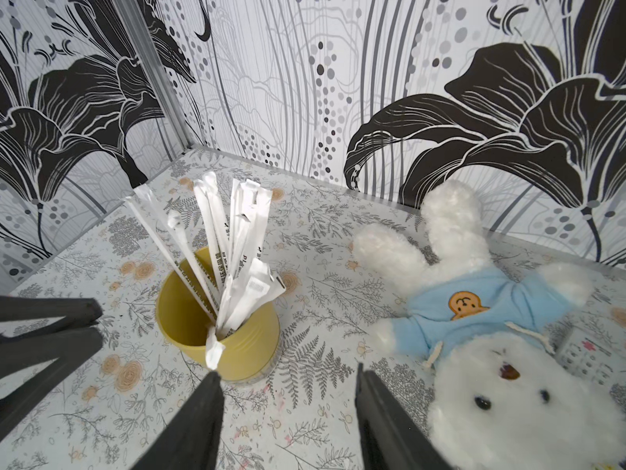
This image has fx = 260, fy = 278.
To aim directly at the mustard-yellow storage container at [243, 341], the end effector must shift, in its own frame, down.
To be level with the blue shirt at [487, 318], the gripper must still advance 14.8 centimeters.
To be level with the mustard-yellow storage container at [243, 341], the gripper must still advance 12.5 centimeters.
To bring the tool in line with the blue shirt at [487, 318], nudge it right.
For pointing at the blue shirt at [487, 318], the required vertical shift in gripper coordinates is down.
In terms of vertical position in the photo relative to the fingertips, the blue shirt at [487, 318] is further up.
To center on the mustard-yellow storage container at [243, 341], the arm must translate left.
